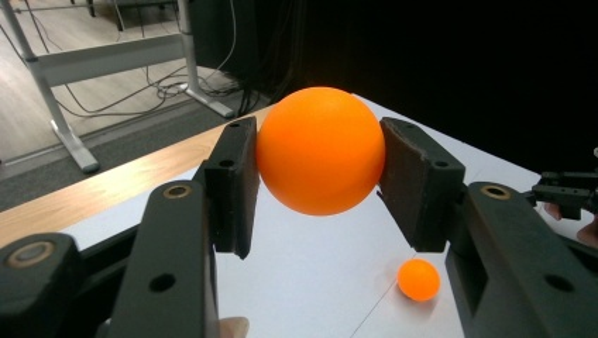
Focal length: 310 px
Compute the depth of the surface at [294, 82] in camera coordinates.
The camera is 1.674 m from the surface at [294, 82].
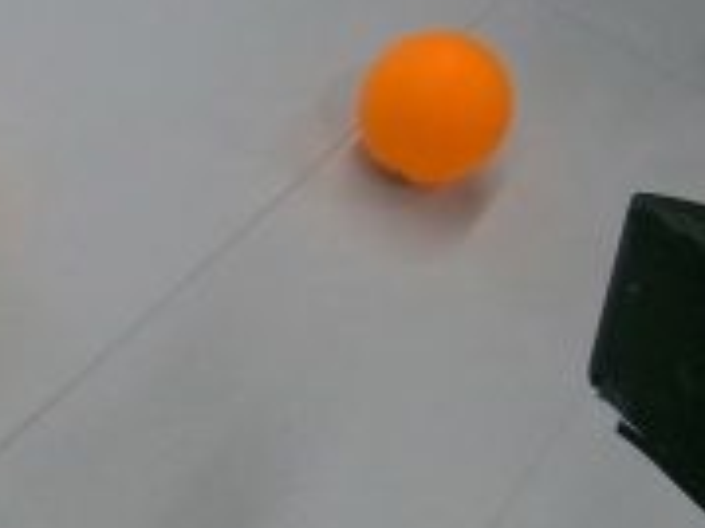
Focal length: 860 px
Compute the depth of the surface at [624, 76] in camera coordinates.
The camera is 0.306 m from the surface at [624, 76].
